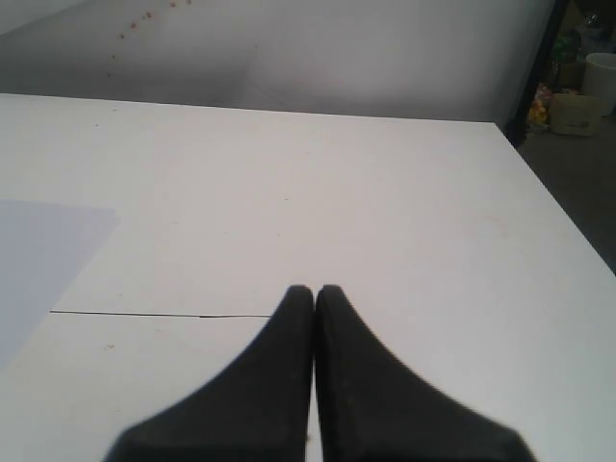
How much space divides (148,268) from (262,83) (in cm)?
41.2

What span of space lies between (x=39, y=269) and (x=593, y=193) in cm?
216.8

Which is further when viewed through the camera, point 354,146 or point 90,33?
point 90,33

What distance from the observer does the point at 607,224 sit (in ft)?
5.973

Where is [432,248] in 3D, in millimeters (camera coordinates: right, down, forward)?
(116, 35, 437)

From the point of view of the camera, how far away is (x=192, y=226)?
43.6 cm

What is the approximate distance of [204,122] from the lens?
626mm

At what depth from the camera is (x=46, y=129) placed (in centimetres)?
57.3

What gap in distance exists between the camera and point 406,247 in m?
0.434

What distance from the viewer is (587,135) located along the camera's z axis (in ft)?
8.451

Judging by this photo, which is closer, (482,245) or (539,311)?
(539,311)

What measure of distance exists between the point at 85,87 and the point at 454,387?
66.9cm

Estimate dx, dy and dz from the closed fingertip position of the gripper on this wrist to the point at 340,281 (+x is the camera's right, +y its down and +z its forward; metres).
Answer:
(0.026, 0.025, 0.270)

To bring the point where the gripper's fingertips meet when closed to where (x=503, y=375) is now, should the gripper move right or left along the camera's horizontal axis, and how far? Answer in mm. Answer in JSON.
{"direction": "right", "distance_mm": 132}

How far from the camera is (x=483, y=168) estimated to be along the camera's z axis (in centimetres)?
57.9

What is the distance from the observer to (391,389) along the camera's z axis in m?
0.070

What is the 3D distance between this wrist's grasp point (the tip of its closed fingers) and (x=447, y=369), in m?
0.237

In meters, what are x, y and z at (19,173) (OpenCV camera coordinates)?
(-0.292, -0.038, 0.487)

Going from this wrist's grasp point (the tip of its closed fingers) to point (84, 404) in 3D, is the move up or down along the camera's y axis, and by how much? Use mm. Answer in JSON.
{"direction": "down", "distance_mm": 81}

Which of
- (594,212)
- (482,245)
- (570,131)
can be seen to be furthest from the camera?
(570,131)

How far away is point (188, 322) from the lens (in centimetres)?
34.1

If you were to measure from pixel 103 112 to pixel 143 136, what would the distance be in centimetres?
9.3

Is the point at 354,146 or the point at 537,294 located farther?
the point at 354,146

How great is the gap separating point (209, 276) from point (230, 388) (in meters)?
0.320

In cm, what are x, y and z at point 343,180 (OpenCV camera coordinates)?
(4.0, -3.4, 52.8)

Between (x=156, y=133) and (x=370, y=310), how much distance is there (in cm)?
36.6

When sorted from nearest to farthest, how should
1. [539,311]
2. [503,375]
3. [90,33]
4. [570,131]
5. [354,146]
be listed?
[503,375], [539,311], [354,146], [90,33], [570,131]
